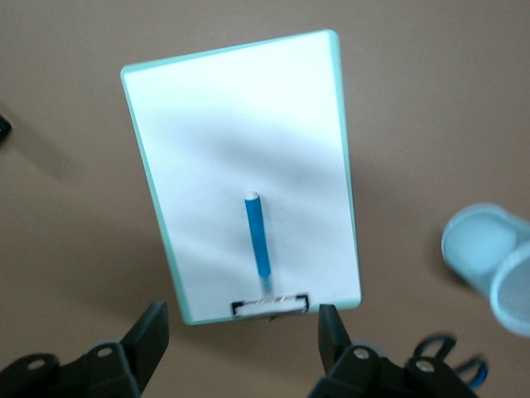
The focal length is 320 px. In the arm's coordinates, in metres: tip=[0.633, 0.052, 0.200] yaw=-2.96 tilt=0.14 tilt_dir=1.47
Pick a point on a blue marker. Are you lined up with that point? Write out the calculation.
Blue marker: at (252, 203)
Where the gripper would land: (262, 210)
Gap right in the picture ≈ -0.010 m
Gap up in the picture ≈ 0.009 m
Picture right, in the arm's axes = (cos(yaw), sin(yaw)) = (cos(-2.96), sin(-2.96)) = (-0.984, -0.181)
Picture up, in the arm's axes = (-sin(yaw), cos(yaw)) = (0.181, -0.984)
Move = gap right × picture right + gap up × picture up = -0.010 × (-0.984, -0.181) + 0.009 × (0.181, -0.984) = (0.011, -0.007) m
New position = tip + move = (0.633, 0.052) + (0.011, -0.007) = (0.644, 0.045) m
Length of the move = √(0.011² + (-0.007)²) = 0.013 m
Lined up (within 0.02 m)? 0.013 < 0.02, so yes
